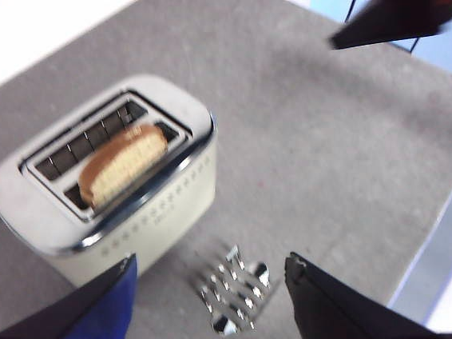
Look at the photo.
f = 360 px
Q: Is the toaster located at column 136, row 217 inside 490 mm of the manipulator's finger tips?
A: yep
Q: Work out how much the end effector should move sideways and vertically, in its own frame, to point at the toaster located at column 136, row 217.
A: left 82 mm, down 91 mm
